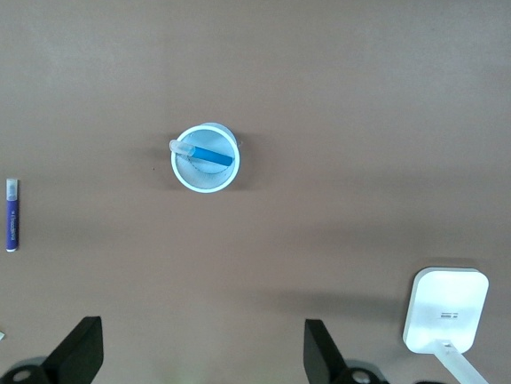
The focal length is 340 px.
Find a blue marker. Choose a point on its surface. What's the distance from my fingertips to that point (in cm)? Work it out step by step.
Where the fingertips would meet: pixel (206, 327), depth ≈ 16.4 cm
Blue marker: pixel (11, 182), depth ≈ 56.9 cm
Ahead = object depth - fingertip depth = 56.9 - 16.4 = 40.5 cm
Right of the fingertips ≈ -35.4 cm
Down from the fingertips ≈ -9.2 cm
Distance = √(ahead² + right² + down²) = √(40.5² + (-35.4)² + (-9.2)²) = 54.6 cm
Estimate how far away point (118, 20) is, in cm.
49.8
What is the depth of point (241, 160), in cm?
55.0
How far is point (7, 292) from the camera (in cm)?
63.7
